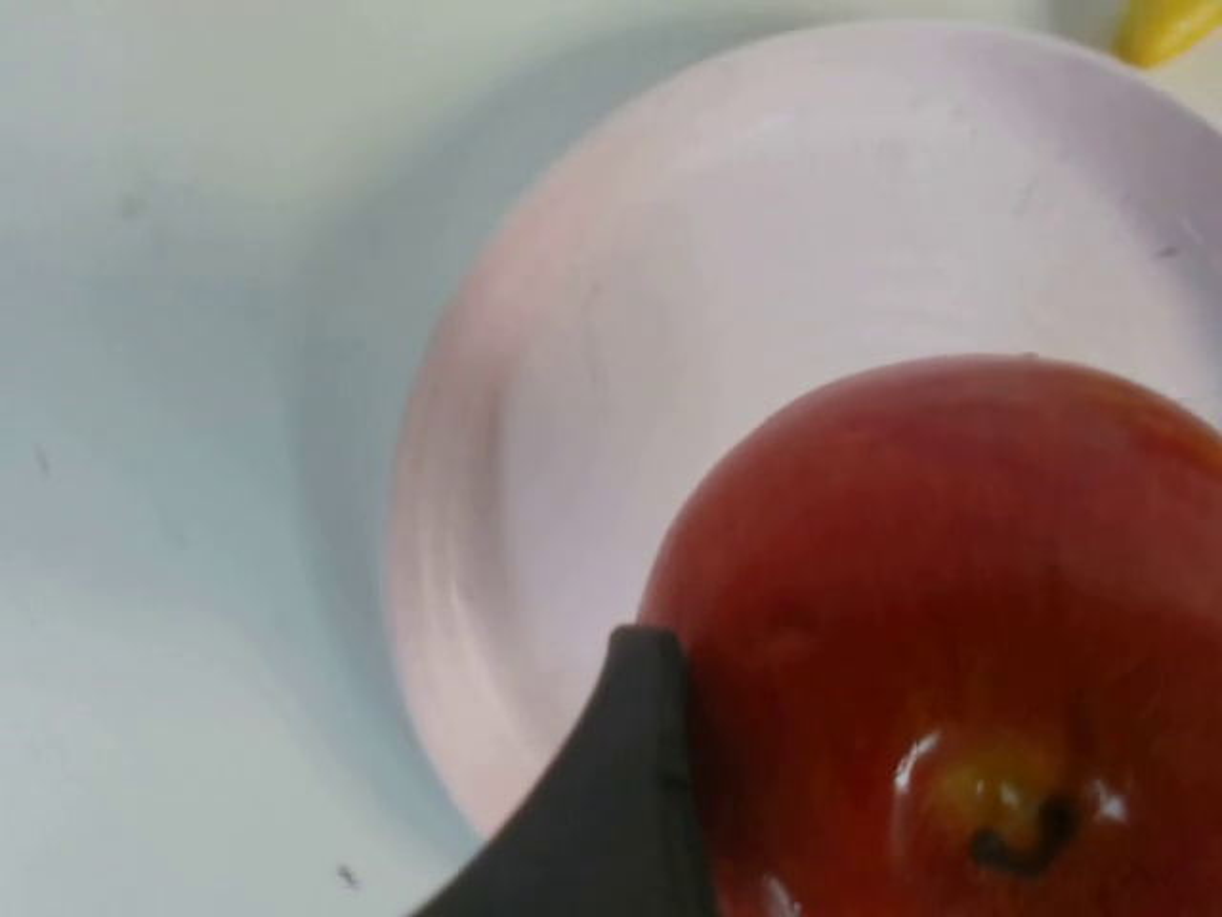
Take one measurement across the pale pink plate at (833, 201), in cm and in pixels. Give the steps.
Physical span ≈ 16.3 cm
Opposite edges: (388, 563), (1189, 113)
Span in the image = sqrt((1189 - 388)^2 + (563 - 113)^2) = 919 px
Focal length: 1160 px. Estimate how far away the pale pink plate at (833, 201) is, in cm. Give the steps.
Depth = focal length * physical span / span in the image = 1160 * 16.3 / 919 = 20.6 cm
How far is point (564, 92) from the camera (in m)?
0.218
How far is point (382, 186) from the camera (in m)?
0.220
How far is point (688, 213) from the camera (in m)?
0.217
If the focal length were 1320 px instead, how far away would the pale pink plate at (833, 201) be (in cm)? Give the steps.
Depth = focal length * physical span / span in the image = 1320 * 16.3 / 919 = 23.4 cm
